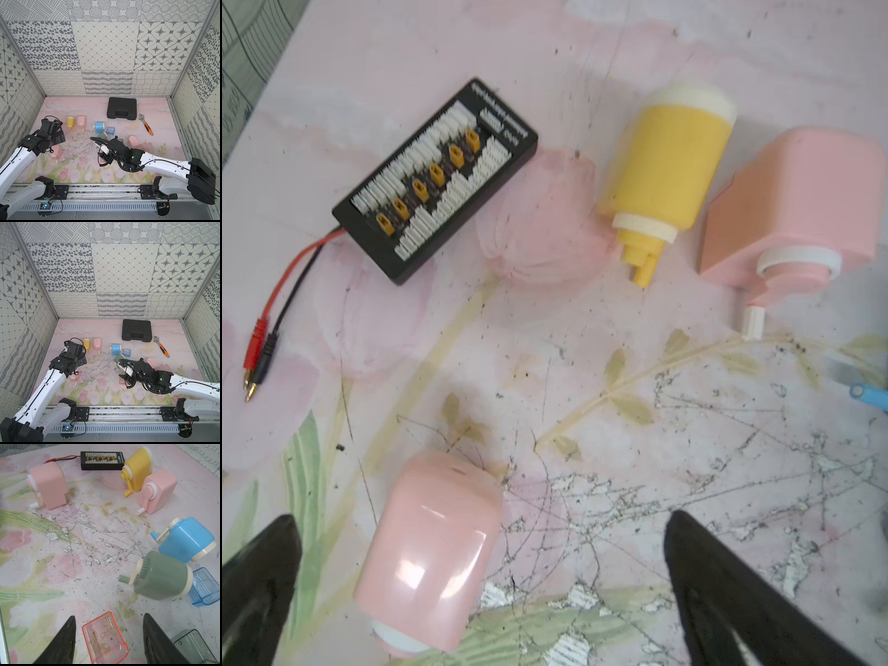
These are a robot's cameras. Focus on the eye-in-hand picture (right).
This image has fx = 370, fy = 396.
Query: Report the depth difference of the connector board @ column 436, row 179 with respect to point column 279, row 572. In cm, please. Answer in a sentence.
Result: The connector board @ column 436, row 179 is more remote from the camera than point column 279, row 572 by 17.1 cm.
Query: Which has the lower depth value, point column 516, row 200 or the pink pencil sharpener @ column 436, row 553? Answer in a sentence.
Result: Between the pink pencil sharpener @ column 436, row 553 and point column 516, row 200, the nearer to the camera turns out to be the pink pencil sharpener @ column 436, row 553.
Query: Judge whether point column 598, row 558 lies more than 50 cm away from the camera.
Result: No.
